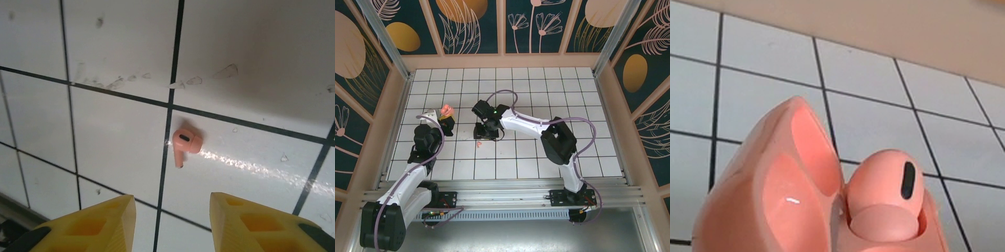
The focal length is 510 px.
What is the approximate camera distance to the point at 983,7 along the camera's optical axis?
1.898ft

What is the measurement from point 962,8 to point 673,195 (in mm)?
389

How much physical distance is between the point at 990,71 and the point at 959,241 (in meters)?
0.305

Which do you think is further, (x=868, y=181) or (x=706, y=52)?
(x=706, y=52)

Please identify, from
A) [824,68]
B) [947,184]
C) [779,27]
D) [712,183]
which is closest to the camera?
[712,183]

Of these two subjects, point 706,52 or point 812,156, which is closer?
point 812,156

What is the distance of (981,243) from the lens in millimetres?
400

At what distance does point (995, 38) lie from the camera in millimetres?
608

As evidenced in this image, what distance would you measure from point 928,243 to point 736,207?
0.036 metres

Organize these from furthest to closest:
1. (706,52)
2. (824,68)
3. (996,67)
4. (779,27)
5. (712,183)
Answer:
(996,67) > (779,27) > (824,68) > (706,52) > (712,183)

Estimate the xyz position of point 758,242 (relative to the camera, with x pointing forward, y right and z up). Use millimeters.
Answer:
(62, -10, -14)

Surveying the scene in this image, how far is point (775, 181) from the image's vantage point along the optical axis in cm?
7.5

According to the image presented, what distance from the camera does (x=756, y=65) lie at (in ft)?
1.608

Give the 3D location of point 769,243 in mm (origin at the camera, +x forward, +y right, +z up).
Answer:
(62, -8, -14)

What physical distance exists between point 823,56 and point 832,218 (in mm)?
469

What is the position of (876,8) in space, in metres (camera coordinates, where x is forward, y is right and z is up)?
(0.563, 0.043, 0.128)

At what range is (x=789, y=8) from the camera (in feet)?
1.807

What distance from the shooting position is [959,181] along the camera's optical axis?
458mm

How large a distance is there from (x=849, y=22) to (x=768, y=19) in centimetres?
8.8

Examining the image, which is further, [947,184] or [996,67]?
[996,67]

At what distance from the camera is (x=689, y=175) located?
13.94 inches

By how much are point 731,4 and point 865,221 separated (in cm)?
48.8

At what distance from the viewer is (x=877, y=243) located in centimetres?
8.3
